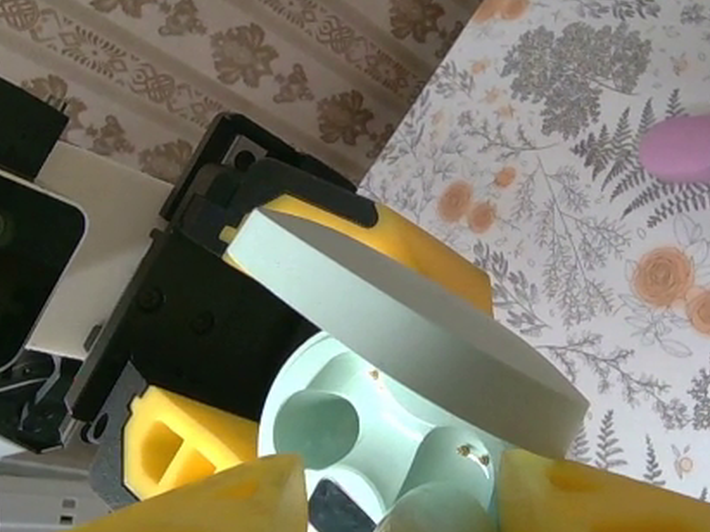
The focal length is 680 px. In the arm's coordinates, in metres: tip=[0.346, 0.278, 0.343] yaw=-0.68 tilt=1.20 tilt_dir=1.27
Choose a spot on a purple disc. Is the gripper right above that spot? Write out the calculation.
Purple disc: pixel (686, 147)
Where the gripper would land: (406, 483)
Gap right in the picture ≈ -0.023 m (as if seen from straight overhead; perspective puts the point's pixel right of the landing spot)
Gap up in the picture ≈ 0.258 m
Picture right, in the arm's axes = (cos(yaw), sin(yaw)) = (cos(-0.68), sin(-0.68)) = (0.778, -0.629)
Picture up, in the arm's axes = (-sin(yaw), cos(yaw)) = (0.629, 0.778)
Move = gap right × picture right + gap up × picture up = -0.023 × (0.778, -0.629) + 0.258 × (0.629, 0.778) = (0.144, 0.215) m
New position = tip + move = (0.346, 0.278) + (0.144, 0.215) = (0.490, 0.493) m
Distance to move = √(0.144² + 0.215²) = 0.259 m
Lined up (within 0.02 m)? 0.259 ≥ 0.02, so no
